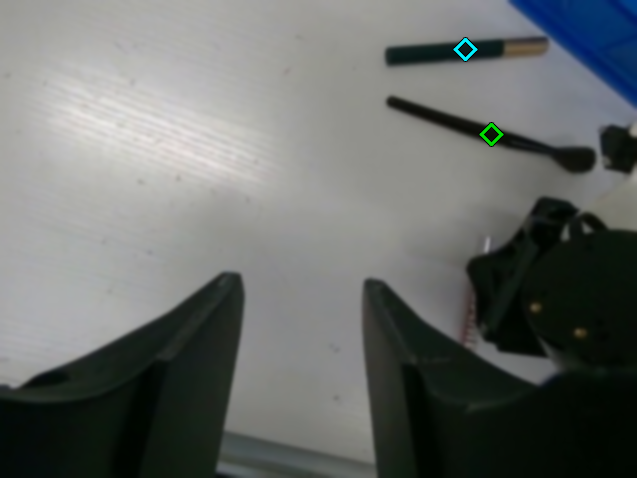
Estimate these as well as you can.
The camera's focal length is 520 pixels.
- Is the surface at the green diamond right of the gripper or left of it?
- right
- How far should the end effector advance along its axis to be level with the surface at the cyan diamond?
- about 10.7 in
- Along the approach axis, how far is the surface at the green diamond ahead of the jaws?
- about 9.2 in
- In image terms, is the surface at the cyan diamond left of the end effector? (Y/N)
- N
